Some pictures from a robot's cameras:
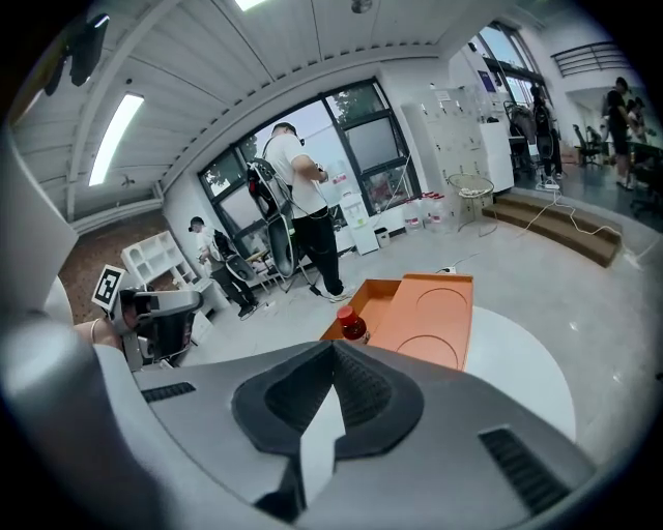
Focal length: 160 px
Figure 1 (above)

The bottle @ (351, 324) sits 0.8 ft from the camera.
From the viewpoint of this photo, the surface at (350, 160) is 7.3 ft away.
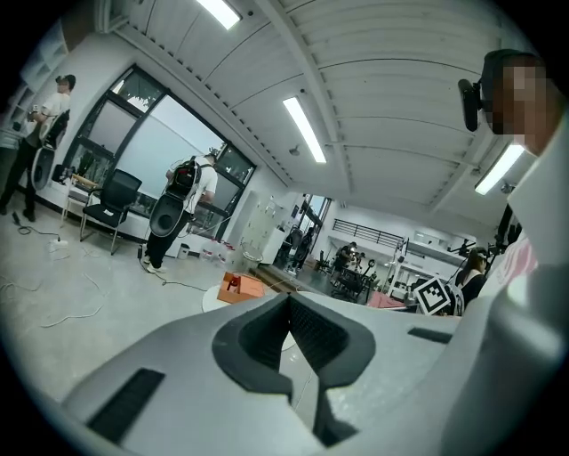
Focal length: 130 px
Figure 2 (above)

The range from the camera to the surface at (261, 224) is 10.7 ft.
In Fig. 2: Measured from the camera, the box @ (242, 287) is 2.1 ft away.
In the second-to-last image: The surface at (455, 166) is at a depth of 5.1 ft.
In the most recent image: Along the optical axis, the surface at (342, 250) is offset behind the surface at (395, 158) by 10.2 ft.
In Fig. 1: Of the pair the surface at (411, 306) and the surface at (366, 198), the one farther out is the surface at (366, 198).
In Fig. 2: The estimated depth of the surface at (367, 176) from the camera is 8.2 ft.
